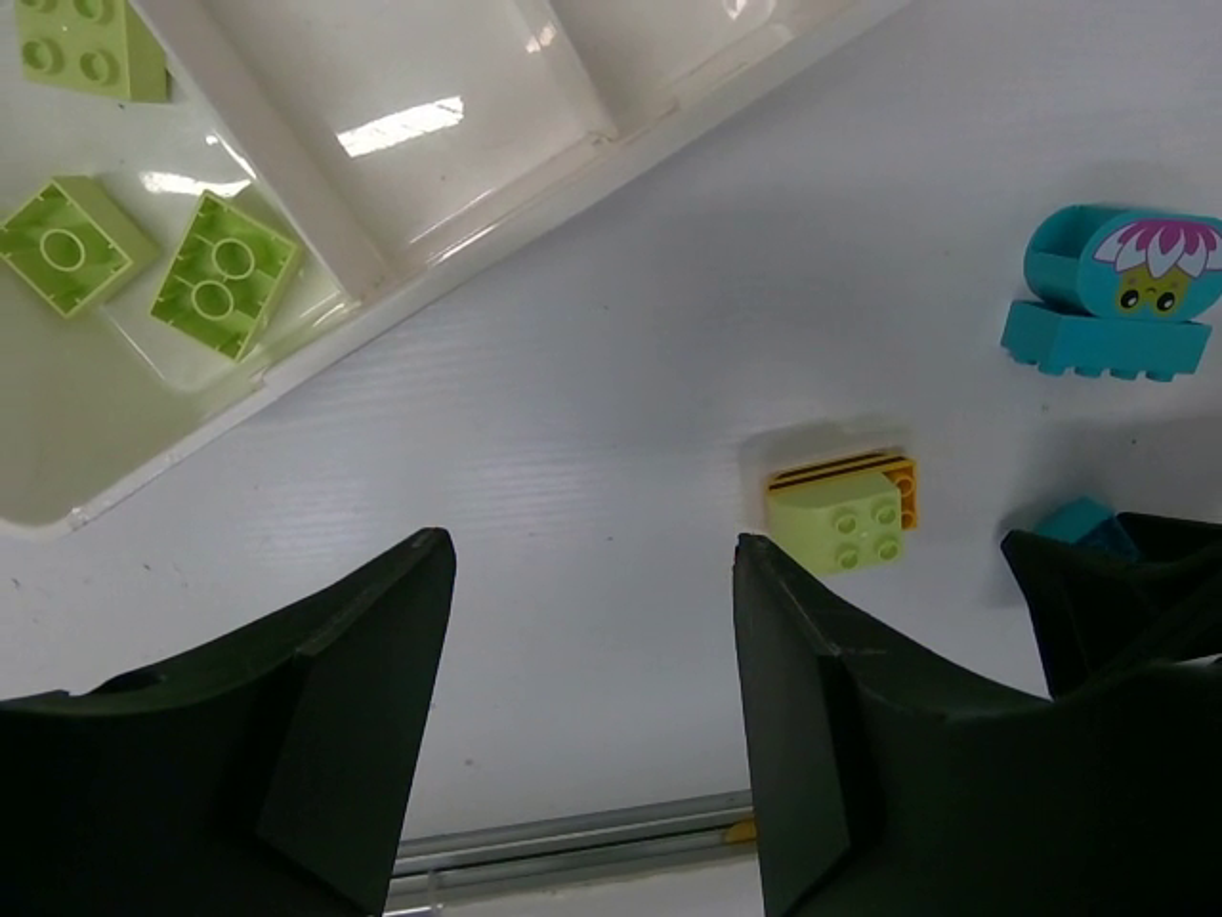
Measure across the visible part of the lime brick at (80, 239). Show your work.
Real size ≈ 3.8 cm
Endpoints: (31, 287), (116, 205)
Size in pixels = √((116 - 31)² + (287 - 205)²) = 118 px
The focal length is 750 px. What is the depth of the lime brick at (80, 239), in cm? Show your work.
Distance = focal length · real size / size in pixels = 750 · 3.8 / 118 = 24.2 cm
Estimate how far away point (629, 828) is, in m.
0.39
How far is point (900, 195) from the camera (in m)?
0.28
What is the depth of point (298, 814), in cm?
7.9
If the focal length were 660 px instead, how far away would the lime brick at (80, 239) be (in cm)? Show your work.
Distance = focal length · real size / size in pixels = 660 · 3.8 / 118 = 21.3 cm
